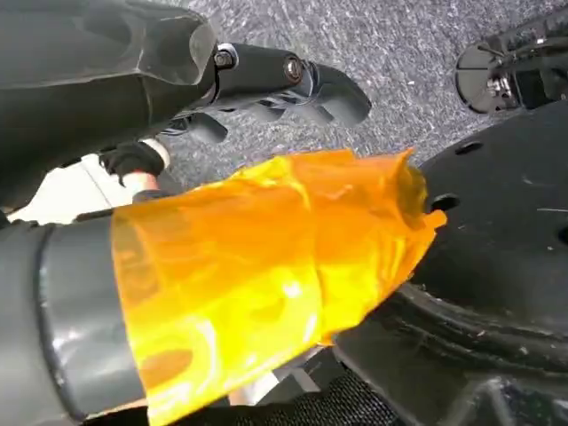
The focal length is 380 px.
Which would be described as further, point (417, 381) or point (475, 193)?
point (475, 193)

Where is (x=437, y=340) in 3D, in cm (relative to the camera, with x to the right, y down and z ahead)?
(3.4, 2.8, 8.4)

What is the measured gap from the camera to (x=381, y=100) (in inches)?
32.23

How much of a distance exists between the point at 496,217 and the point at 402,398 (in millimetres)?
50

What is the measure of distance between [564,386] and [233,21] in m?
0.94

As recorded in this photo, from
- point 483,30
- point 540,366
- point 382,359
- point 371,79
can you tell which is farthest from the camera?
point 371,79

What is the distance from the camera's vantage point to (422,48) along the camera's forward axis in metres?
0.73

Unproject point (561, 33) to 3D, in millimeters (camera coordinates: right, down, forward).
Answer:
(397, -257, 555)

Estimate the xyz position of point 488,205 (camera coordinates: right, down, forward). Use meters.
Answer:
(0.054, -0.002, 0.102)

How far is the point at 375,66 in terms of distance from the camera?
788 mm

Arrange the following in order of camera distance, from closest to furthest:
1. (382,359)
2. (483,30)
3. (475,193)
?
1. (382,359)
2. (475,193)
3. (483,30)

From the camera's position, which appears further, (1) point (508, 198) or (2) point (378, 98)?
(2) point (378, 98)

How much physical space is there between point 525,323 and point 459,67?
73.2 centimetres

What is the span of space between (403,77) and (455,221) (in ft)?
2.45

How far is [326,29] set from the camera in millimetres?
792

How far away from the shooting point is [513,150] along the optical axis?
0.12 metres

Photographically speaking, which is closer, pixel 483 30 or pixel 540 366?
pixel 540 366

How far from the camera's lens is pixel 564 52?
0.46 m

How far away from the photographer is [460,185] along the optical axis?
119 millimetres

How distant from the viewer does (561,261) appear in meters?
0.07

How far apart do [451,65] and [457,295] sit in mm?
747

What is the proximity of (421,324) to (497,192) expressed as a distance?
4.4 cm

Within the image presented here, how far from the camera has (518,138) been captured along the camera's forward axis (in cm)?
12.7
